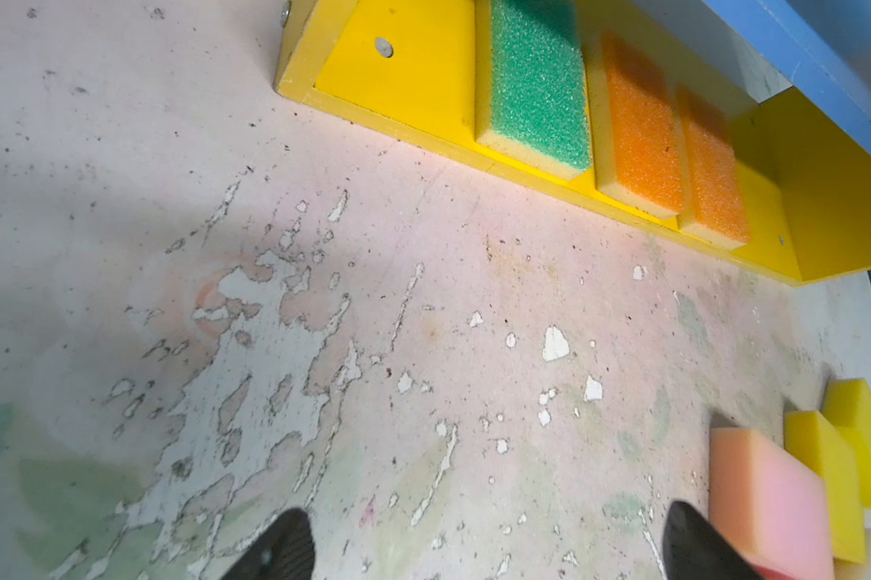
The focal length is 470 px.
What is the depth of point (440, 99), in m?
0.242
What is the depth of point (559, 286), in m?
0.279
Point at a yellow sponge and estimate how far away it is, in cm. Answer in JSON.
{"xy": [854, 416], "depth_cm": 42.3}
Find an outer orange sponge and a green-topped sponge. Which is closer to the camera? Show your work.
Outer orange sponge: pixel (625, 80), depth ≈ 31.9 cm
Green-topped sponge: pixel (531, 121), depth ≈ 25.0 cm
Compare the depths: 25.0 < 31.9
Answer: green-topped sponge
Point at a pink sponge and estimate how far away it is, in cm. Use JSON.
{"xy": [765, 495], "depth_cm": 29.7}
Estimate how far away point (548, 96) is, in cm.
26.4
